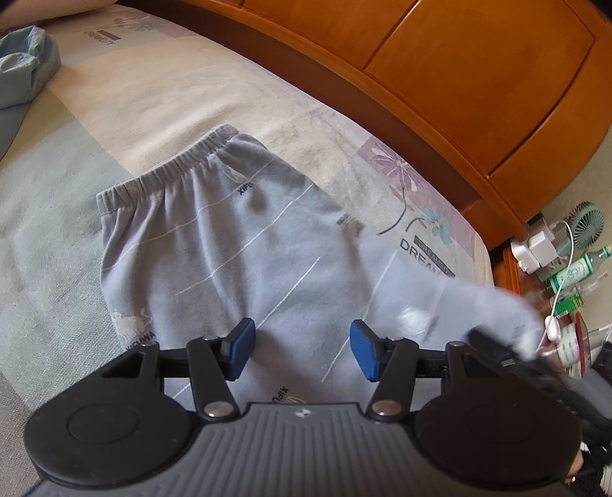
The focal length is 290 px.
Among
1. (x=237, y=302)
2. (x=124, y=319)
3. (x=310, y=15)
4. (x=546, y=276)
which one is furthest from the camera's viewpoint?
(x=546, y=276)

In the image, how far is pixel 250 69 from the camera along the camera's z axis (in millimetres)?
363

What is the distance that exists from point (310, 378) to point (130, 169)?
20.7cm

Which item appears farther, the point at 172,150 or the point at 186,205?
the point at 172,150

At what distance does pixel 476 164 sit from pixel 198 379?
46.3cm

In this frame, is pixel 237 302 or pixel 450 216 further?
pixel 450 216

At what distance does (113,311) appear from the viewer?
133mm

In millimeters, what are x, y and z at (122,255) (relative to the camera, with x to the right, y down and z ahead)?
(-105, -1, 142)

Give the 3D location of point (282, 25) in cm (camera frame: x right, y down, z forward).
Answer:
(-3.4, -38.5, 35.3)

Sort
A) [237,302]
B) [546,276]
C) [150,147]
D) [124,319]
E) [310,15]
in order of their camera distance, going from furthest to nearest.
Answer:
[546,276] → [310,15] → [150,147] → [237,302] → [124,319]

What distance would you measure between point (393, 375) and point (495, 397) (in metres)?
0.032

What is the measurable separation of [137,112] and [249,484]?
30.5cm

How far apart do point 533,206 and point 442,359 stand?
44.8 centimetres

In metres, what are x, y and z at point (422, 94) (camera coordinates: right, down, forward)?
(0.178, -0.245, 0.347)

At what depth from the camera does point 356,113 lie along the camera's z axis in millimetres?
404

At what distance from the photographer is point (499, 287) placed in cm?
41.2

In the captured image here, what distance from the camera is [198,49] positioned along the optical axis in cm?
33.7

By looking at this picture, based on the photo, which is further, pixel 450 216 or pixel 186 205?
pixel 450 216

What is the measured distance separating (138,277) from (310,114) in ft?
1.019

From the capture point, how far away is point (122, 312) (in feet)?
0.435

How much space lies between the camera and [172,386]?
12.5 centimetres

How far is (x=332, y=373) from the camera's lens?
0.557 feet

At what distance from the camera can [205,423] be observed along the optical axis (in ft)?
0.191
